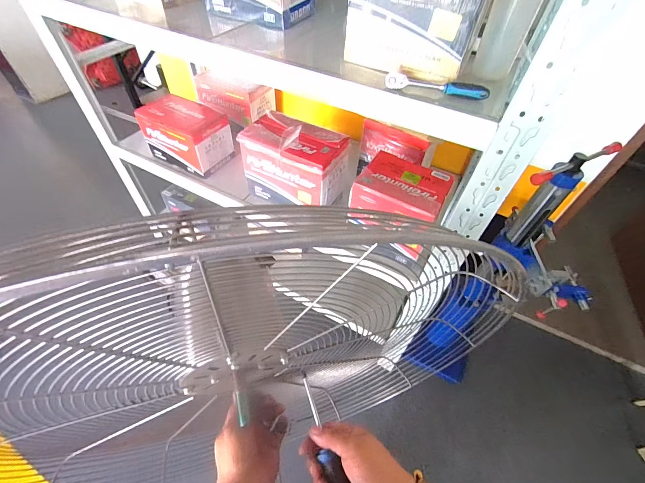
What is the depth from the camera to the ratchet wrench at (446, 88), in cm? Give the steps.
Edges: (385, 79), (490, 92)
Actual size across the view ≈ 19.9 cm
Size in pixels = √((490 - 385)² + (92 - 79)²) = 106 px
Focal length ≈ 310 px
Distance from the camera = focal length × actual size / size in pixels = 310 × 19.9 / 106 = 58.2 cm
